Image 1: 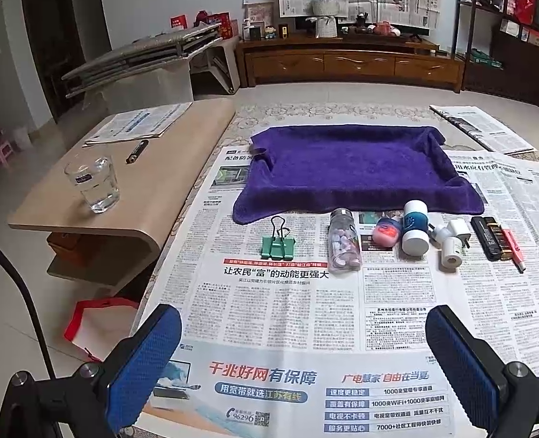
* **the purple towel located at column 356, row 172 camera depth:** 48 centimetres
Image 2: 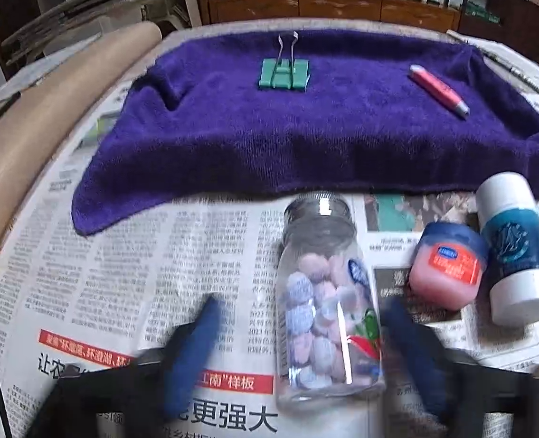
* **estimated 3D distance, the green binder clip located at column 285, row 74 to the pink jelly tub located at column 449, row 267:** 20 centimetres
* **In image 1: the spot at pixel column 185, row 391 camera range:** 26 centimetres
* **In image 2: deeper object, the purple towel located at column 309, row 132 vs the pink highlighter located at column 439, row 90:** the pink highlighter
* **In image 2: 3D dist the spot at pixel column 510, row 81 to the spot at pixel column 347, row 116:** 32 centimetres
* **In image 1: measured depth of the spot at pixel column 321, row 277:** 34 centimetres
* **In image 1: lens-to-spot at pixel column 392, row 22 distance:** 174 centimetres
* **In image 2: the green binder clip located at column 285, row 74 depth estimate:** 23 centimetres
